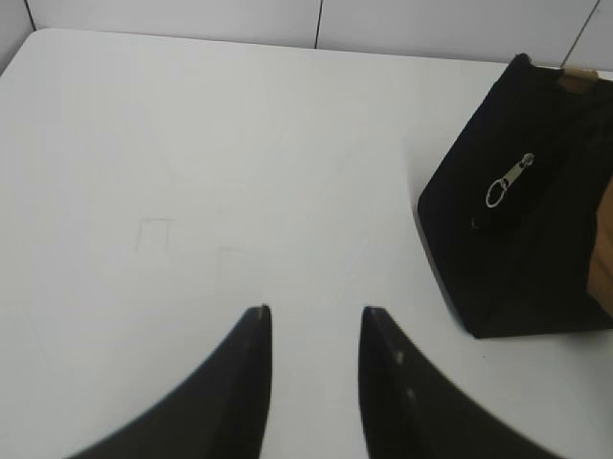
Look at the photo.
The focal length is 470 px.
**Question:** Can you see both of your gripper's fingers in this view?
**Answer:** Yes, both fingers show at the bottom of the view.

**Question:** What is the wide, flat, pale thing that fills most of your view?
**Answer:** It is the top of a white table.

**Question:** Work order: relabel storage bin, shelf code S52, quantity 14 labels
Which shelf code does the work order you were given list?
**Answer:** S52

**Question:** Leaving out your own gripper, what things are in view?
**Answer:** A white table, a black object with a silver metal piece, and part of something brown

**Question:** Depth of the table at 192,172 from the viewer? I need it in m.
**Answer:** 0.500

